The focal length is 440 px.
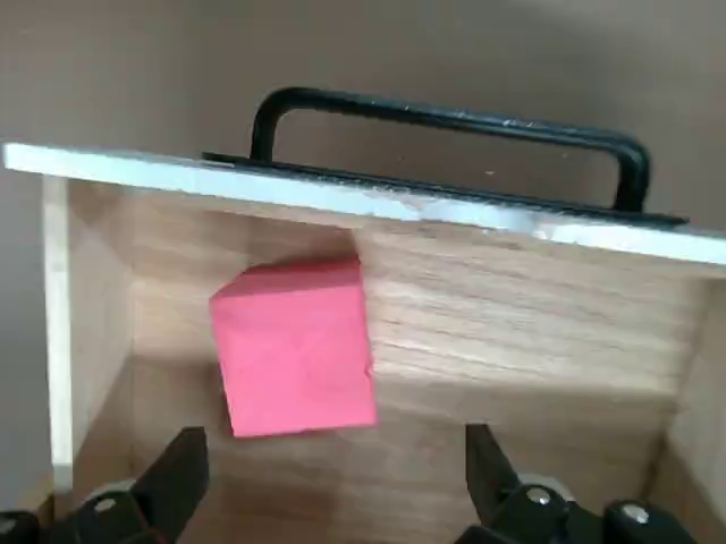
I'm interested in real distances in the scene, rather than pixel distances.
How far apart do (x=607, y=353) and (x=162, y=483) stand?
0.22 metres

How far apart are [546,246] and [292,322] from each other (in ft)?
0.44

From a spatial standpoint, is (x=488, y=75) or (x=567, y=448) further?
(x=488, y=75)

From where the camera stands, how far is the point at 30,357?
353 millimetres

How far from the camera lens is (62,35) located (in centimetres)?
29.2

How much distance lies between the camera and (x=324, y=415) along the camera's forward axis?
170 mm

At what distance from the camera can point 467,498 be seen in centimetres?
25.5

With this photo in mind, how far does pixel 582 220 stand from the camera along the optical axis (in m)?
0.15

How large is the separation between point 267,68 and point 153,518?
0.910 ft

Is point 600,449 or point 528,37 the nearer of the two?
point 600,449

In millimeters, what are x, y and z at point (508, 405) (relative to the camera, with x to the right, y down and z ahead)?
(80, 73, 242)

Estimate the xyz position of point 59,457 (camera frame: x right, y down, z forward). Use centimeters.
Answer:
(-12.9, 7.8, 18.4)

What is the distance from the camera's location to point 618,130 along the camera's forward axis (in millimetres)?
311

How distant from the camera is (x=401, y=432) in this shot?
24.4 cm

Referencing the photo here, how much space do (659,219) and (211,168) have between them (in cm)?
17.2

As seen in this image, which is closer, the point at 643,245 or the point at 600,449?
the point at 643,245

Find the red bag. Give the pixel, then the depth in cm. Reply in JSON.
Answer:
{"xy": [298, 347], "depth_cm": 16.4}

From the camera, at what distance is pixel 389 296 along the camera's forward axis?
0.22 metres
